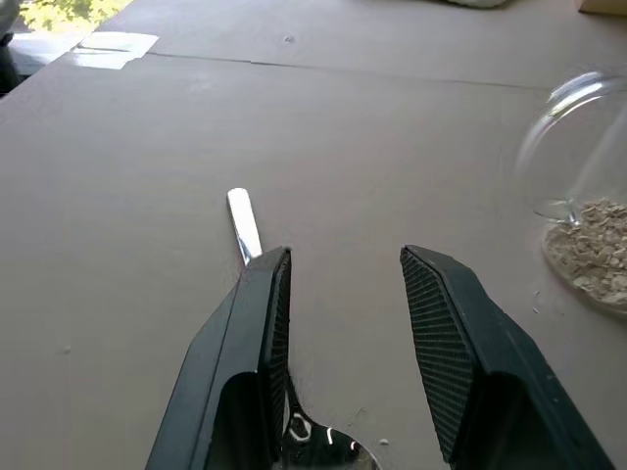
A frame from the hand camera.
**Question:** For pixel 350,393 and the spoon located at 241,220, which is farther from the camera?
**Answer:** spoon located at 241,220

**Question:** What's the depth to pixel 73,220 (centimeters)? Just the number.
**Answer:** 22.5

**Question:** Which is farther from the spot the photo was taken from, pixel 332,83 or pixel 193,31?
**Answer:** pixel 193,31

